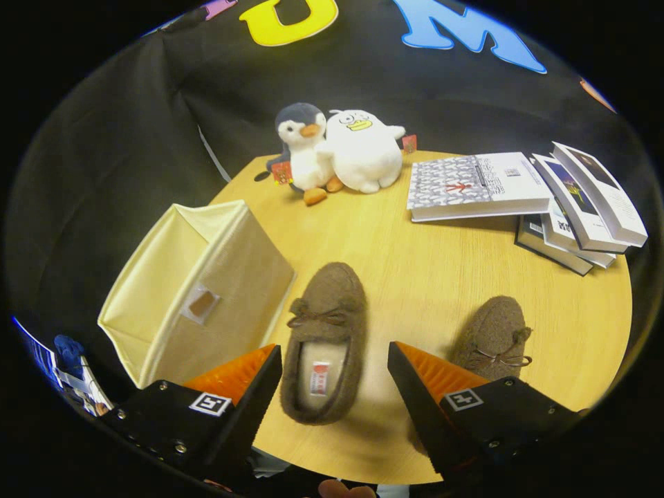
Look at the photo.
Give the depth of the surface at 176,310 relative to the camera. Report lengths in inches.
6.4 in
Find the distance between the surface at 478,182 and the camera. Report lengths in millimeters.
300 mm
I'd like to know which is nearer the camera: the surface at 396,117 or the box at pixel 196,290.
The box at pixel 196,290
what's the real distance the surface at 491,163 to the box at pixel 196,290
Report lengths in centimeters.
49.6 cm
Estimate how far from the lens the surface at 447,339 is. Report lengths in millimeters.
233 mm
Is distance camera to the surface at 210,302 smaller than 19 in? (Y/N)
Y
